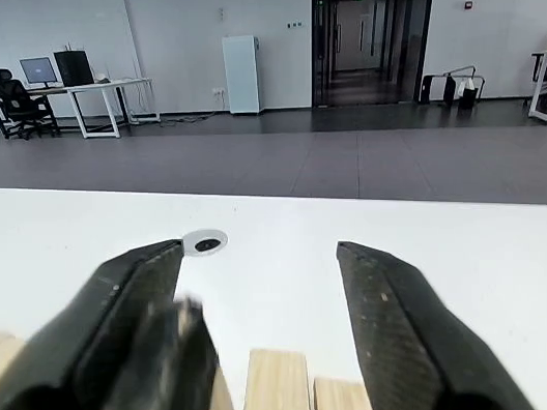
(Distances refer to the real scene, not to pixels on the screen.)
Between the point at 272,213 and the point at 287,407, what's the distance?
26.6 cm
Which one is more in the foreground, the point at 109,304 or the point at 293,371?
The point at 109,304
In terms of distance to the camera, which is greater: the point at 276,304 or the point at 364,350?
The point at 276,304
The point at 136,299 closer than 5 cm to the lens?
No
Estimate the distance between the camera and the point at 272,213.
40.3 cm
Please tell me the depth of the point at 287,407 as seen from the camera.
15.4 cm
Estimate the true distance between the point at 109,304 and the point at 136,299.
0.7 cm
